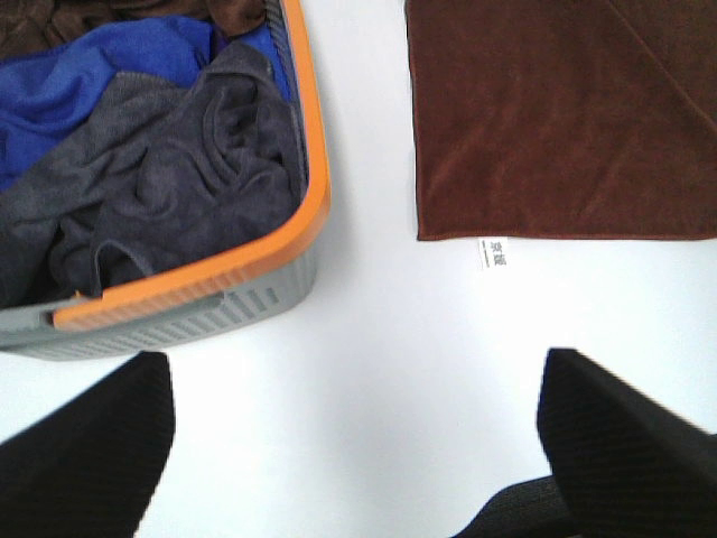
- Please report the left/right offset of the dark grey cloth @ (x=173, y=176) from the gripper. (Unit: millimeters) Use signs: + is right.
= -124
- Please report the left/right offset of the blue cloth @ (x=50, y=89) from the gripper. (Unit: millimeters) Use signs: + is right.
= -217
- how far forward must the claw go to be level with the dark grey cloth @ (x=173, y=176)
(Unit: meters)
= 0.279
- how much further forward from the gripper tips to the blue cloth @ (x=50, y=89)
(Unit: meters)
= 0.321
